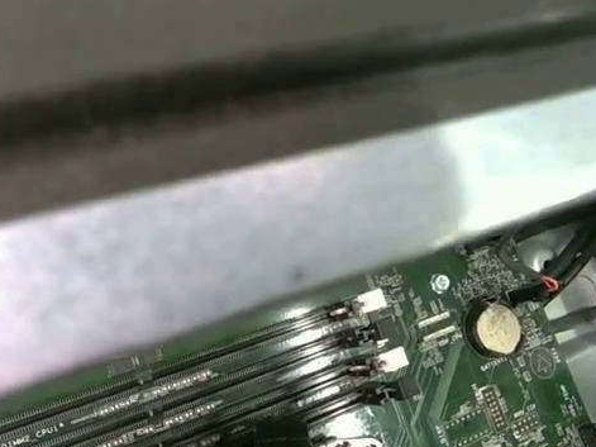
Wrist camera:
Input: From the camera, how far is the spot at x=322, y=304, in inches?
Output: 7.1in.
Input: how far between the spot at x=60, y=443 and the spot at x=33, y=434
Give it in inches.
Output: Best guess: 0.3in.
Input: Based on this photo, what's the distance between the spot at x=578, y=209 and the spot at x=354, y=289, in inches?
Output: The distance is about 5.5in.
Input: Report the point-to-point distance between the spot at x=322, y=304 and the spot at x=258, y=418. Give it in inches.
Output: Close to 1.8in.
Input: How far off is the spot at x=60, y=443 from whoever took this picture, in inches?
Output: 5.5in, roughly.
Input: What distance separates the spot at x=33, y=434 from the camera, in inches?
Output: The depth is 5.5in.
Input: How far away does the spot at x=258, y=418 sit from the point where this was shot, in inches?
Output: It's roughly 6.4in from the lens.
Input: Identify whichever of the spot at x=578, y=209 and the spot at x=473, y=327 lies farther from the camera.
Output: The farther one is the spot at x=578, y=209.
